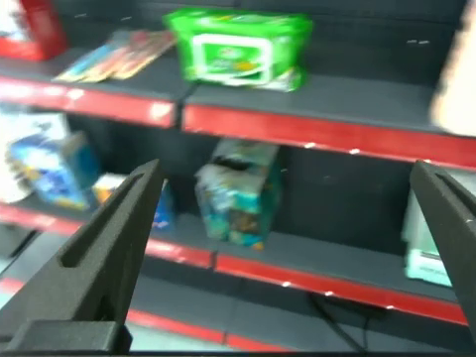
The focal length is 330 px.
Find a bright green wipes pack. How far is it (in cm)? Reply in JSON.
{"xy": [239, 45], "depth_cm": 46.8}
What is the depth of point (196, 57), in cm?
49.5
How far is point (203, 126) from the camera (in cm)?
49.3
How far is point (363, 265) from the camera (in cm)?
73.8
